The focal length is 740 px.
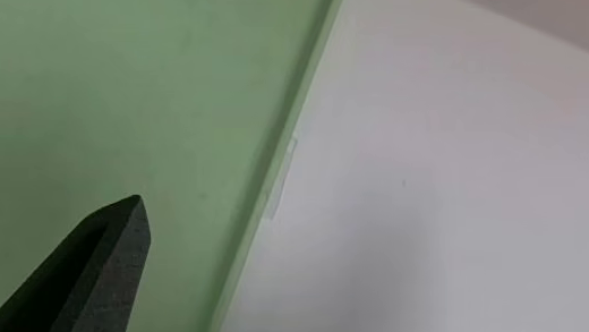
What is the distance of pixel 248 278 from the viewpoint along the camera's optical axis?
222mm

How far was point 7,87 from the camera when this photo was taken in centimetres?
23.4

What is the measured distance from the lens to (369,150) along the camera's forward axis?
25.0 centimetres

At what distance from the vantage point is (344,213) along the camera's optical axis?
23.8 cm

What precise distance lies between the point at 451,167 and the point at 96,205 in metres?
0.117

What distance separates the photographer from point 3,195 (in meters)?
0.219

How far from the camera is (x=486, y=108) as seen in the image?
0.267m

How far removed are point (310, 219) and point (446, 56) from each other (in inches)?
3.40

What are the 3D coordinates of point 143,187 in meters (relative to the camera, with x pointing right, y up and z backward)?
(-0.045, -0.007, -0.227)

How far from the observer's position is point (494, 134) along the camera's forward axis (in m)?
0.263

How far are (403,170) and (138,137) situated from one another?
8.7cm

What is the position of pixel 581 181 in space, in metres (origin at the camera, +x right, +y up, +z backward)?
(0.105, -0.006, -0.261)

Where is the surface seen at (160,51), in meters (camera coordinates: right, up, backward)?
(-0.043, 0.036, -0.250)

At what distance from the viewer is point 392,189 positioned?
0.804 feet

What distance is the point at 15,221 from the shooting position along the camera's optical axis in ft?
0.709
